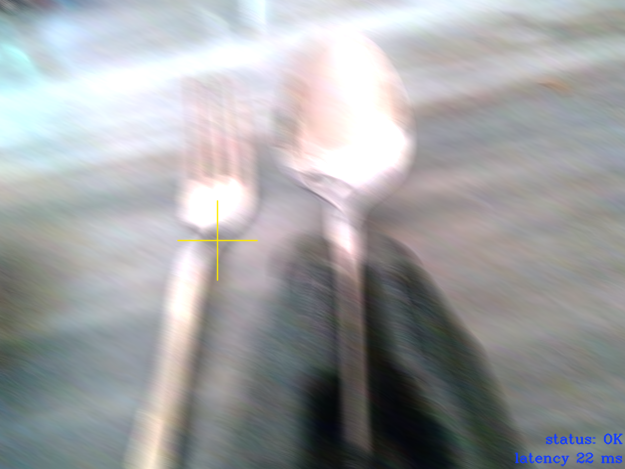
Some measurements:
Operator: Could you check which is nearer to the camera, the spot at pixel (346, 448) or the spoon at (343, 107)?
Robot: the spot at pixel (346, 448)
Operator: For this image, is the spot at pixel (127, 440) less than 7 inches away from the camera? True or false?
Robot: true
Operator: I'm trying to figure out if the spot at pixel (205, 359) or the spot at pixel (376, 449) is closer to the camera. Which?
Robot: the spot at pixel (376, 449)
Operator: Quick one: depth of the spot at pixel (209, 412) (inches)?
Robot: 3.5 inches
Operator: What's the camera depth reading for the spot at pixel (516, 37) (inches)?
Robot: 7.3 inches
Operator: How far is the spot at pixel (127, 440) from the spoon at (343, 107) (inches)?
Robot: 4.1 inches
